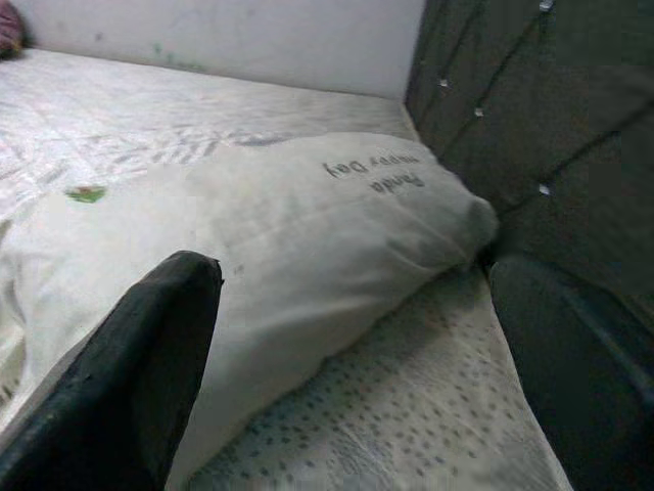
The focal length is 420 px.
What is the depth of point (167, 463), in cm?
7.3
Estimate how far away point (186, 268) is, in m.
0.086
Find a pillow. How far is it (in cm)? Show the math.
Position in the image: (328, 227)
Opposite edges: (157, 171), (313, 373)
Apparent size = √((313 − 157)² + (373 − 171)²) = 255 px
Actual size ≈ 27.1 cm
Distance = focal length × actual size ÷ apparent size = 420 × 27.1 ÷ 255 = 44.6 cm
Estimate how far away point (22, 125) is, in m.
0.870
